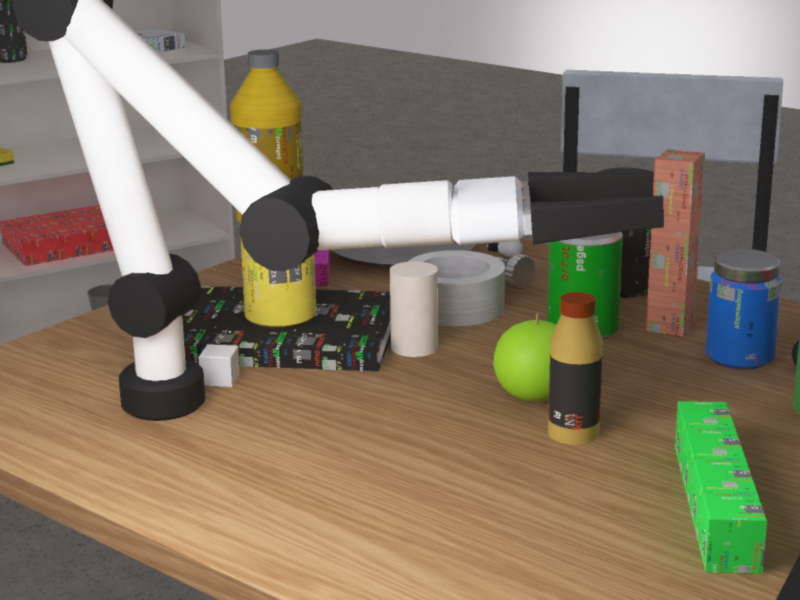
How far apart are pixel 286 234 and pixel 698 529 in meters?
0.388

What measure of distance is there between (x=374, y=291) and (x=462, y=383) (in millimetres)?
219

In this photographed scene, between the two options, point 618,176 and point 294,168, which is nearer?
point 618,176

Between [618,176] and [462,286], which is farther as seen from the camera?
[462,286]

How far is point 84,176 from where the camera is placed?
3.316 metres

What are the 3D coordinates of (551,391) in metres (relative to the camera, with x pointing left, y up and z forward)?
(-0.133, -0.080, 1.265)

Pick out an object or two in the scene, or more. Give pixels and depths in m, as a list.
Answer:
- book (312,344): 1.433 m
- jar (743,309): 1.386 m

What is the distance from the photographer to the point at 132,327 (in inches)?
51.09

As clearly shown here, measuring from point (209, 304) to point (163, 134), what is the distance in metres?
0.389

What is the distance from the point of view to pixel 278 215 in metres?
1.099

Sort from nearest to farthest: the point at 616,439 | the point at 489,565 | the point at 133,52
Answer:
the point at 489,565 → the point at 133,52 → the point at 616,439

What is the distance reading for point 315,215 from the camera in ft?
3.635

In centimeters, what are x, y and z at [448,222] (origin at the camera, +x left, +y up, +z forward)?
(-3.7, 5.9, 110.1)

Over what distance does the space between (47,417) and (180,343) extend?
14.2 centimetres

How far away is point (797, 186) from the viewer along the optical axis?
16.537 ft

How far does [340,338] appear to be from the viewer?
144.7cm

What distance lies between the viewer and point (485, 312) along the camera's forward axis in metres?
1.535

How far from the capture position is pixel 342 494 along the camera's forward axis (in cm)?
118.7
